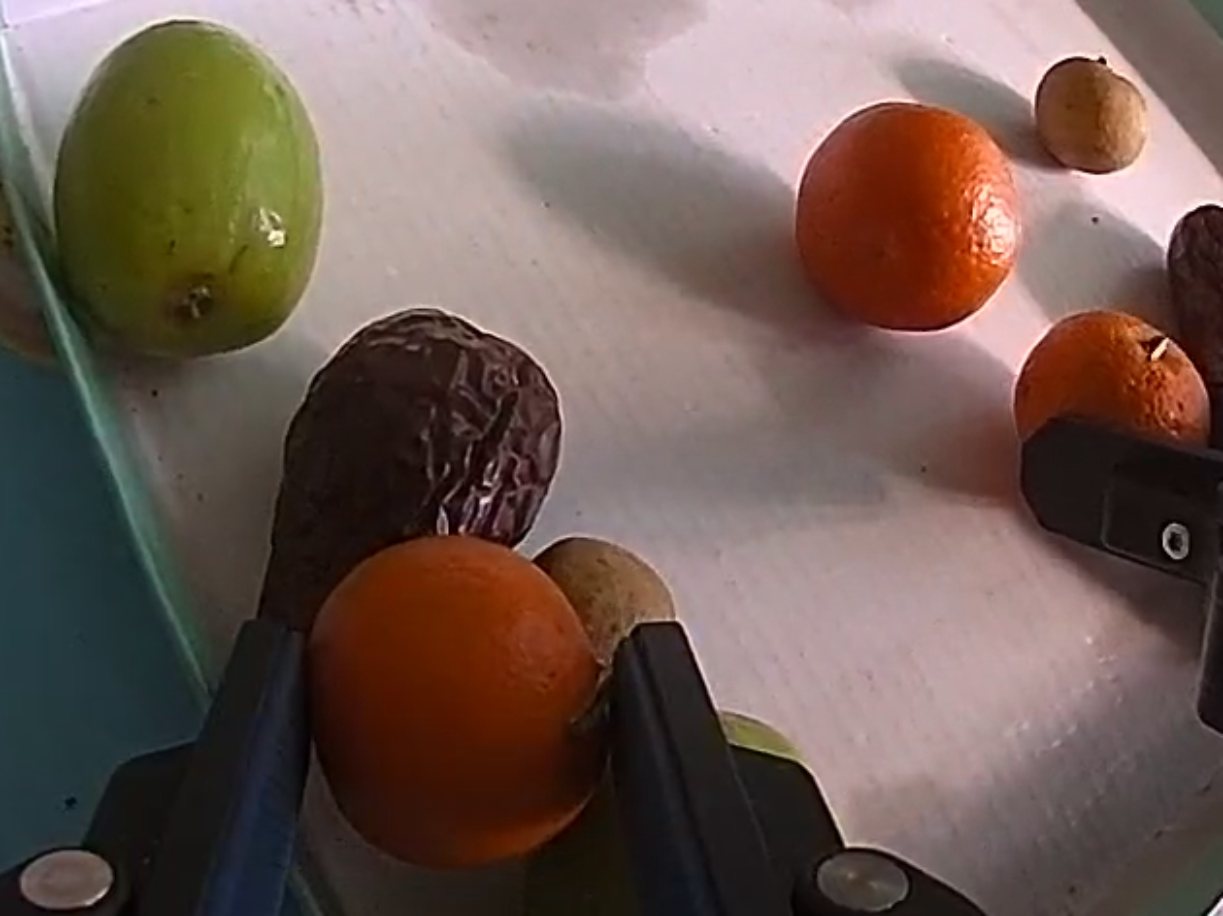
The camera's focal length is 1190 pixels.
Seen from the wrist camera, is moving the green fruit at pixel (183, 206) toward the small orange at pixel (1099, 363) a move to the right or to the left? right
Which way must the small orange at pixel (1099, 363) move to reach the smooth round orange at pixel (905, 206), left or right? left
Is the green fruit at pixel (183, 206) slimmer than 20 millimetres? No.
